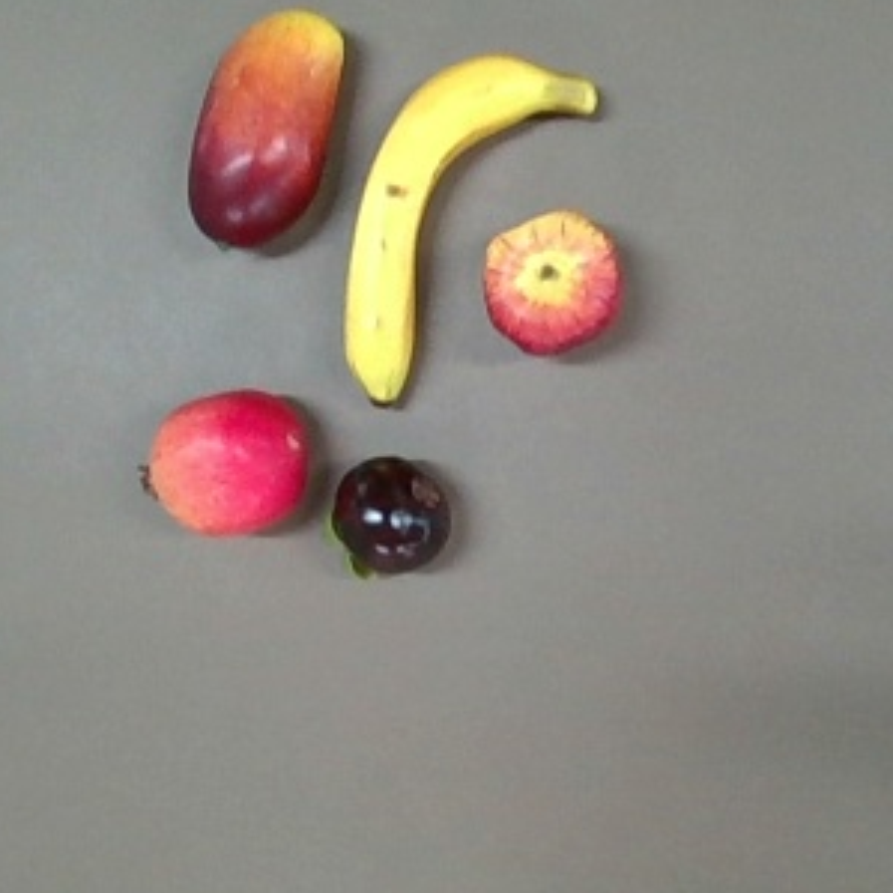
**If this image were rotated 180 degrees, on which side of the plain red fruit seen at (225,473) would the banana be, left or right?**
left

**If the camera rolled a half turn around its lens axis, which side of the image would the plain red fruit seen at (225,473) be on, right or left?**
right

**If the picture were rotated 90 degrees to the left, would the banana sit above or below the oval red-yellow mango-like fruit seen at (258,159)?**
above

